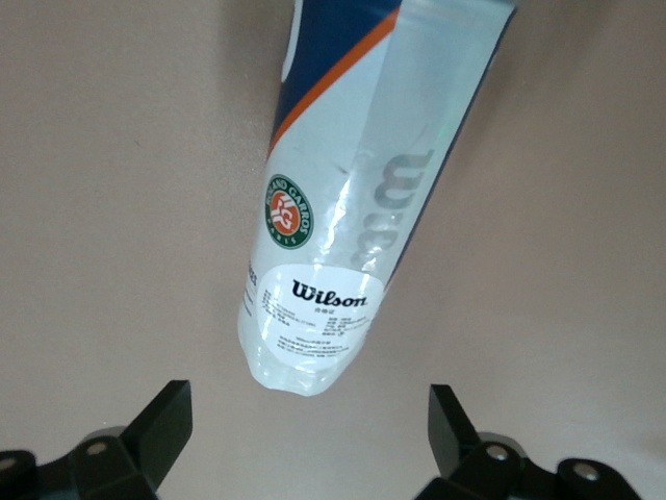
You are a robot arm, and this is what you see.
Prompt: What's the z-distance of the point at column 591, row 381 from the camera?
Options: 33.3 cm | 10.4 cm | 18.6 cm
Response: 33.3 cm

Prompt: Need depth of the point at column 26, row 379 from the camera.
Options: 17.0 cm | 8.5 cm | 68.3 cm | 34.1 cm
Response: 34.1 cm

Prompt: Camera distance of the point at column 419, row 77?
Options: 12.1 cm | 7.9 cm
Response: 12.1 cm

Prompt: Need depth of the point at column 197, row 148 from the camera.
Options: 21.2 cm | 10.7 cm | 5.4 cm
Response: 21.2 cm

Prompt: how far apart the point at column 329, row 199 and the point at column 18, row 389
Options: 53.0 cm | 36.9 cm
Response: 36.9 cm

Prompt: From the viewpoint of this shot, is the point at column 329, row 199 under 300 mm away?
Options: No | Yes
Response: Yes

